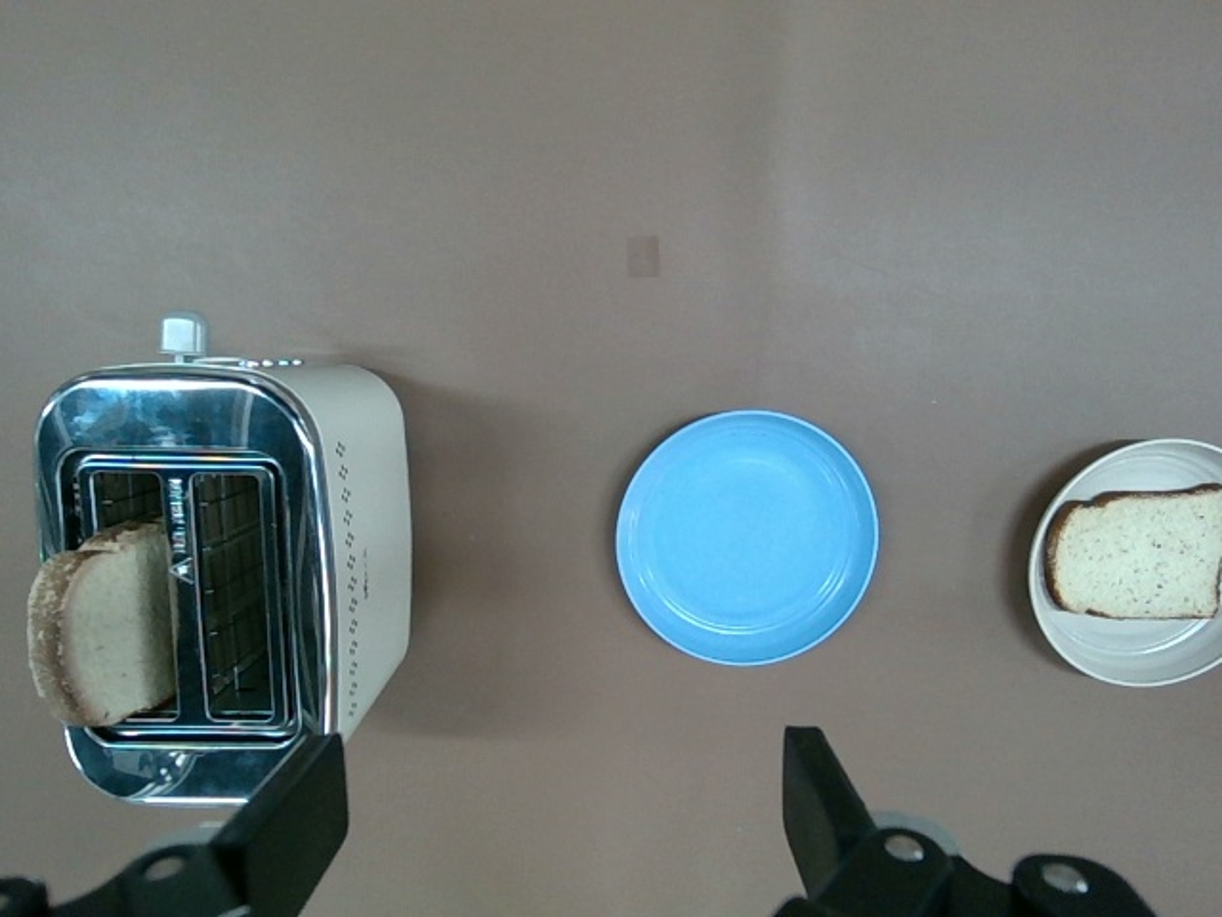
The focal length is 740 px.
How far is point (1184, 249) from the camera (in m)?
0.554
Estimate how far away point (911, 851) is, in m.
0.102
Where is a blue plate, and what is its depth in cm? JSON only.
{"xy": [749, 516], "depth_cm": 57.2}
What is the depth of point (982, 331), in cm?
56.1
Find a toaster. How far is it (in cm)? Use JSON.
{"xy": [270, 463], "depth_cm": 38.4}
